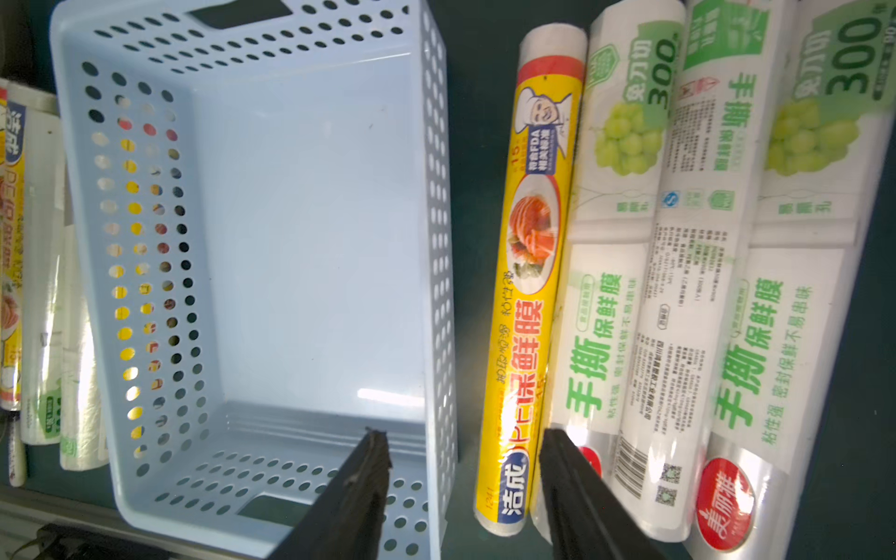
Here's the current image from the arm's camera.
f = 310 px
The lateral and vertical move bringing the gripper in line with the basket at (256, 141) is seventeen centimetres to the left and six centimetres up.
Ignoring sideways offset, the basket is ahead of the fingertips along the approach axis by twenty-two centimetres.
